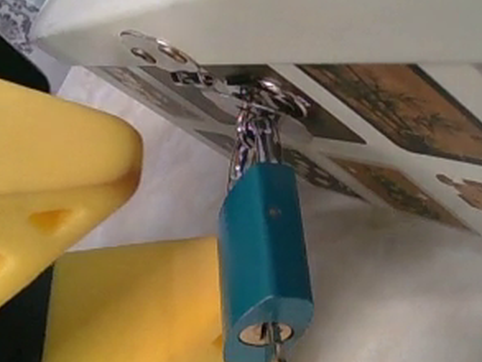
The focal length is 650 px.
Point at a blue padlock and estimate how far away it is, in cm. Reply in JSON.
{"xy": [265, 280], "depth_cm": 9.0}
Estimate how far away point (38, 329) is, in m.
0.148
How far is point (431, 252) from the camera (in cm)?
14.2
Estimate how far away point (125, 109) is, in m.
0.402
